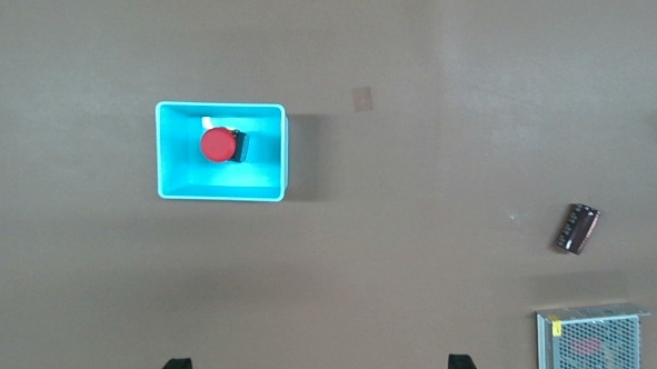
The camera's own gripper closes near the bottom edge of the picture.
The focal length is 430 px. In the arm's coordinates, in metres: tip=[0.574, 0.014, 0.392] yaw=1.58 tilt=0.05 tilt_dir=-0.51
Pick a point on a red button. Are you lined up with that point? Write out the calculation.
Red button: at (217, 140)
Going straight down, the gripper lands at: (350, 211)
Offset right in the picture ≈ -0.141 m
Offset up in the picture ≈ 0.093 m
Picture right, in the arm's axes = (cos(yaw), sin(yaw)) = (cos(1.58), sin(1.58)) = (-0.009, 1.000)
Picture up, in the arm's axes = (-sin(yaw), cos(yaw)) = (-1.000, -0.009)
Move = offset right × picture right + offset up × picture up = -0.141 × (-0.009, 1.000) + 0.093 × (-1.000, -0.009) = (-0.092, -0.142) m
Goal = tip + move = (0.574, 0.014) + (-0.092, -0.142) = (0.482, -0.128) m
Length of the move = √((-0.092)² + (-0.142)²) = 0.169 m
Lined up (within 0.02 m)? 0.169 ≥ 0.02, so no
